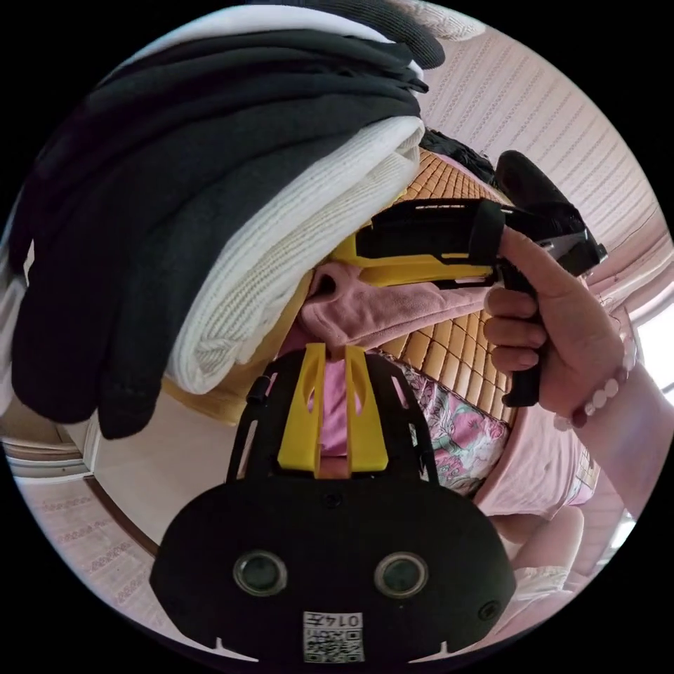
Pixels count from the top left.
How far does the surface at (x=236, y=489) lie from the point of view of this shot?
0.045 m
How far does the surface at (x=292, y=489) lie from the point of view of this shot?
0.048 m
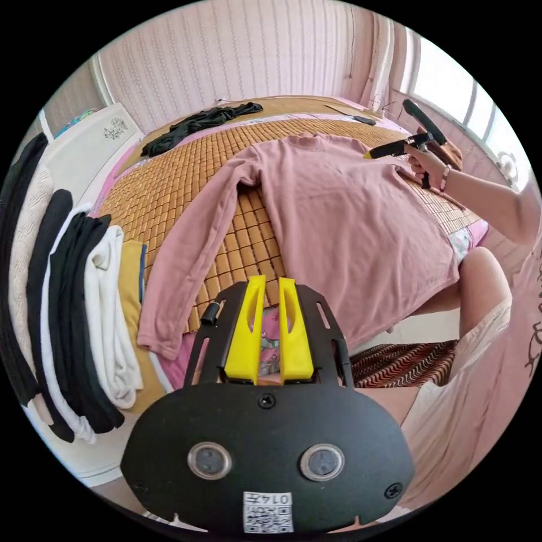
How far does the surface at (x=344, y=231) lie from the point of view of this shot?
0.269 m
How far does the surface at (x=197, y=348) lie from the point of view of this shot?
0.068 m
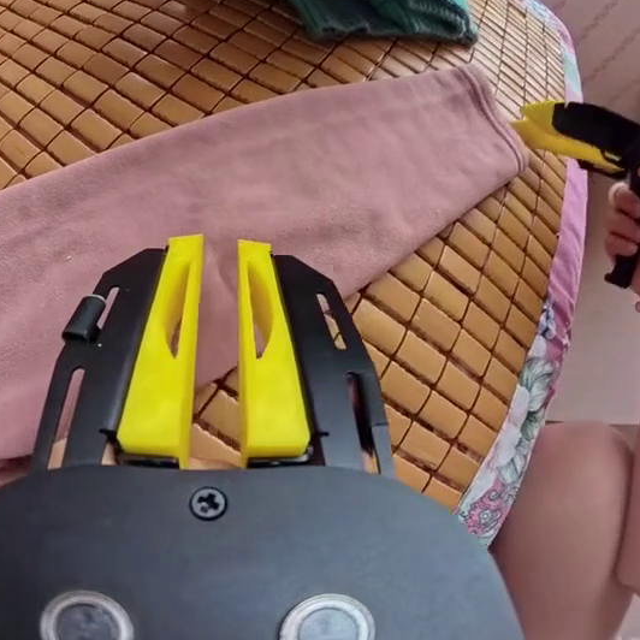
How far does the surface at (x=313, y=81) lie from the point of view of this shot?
0.208 m
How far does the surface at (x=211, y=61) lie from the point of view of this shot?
0.187 m
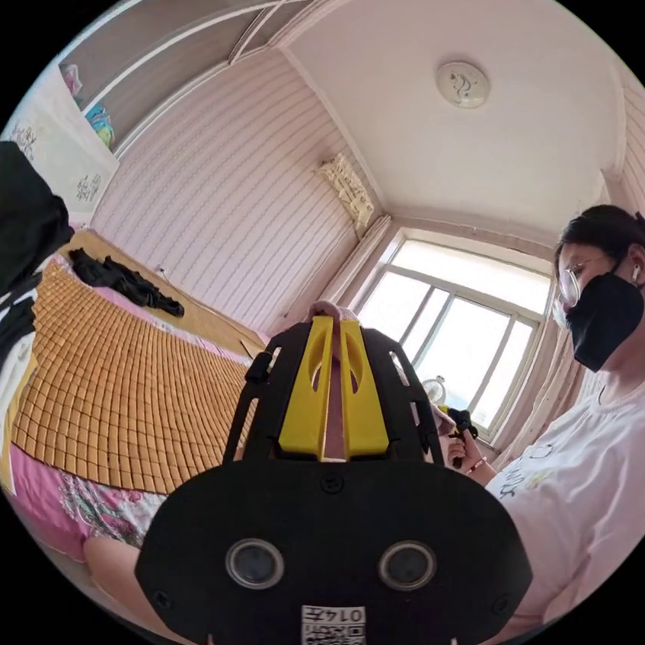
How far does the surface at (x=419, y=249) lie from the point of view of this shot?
2.685 m
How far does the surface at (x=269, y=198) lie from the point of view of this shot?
1.889 m
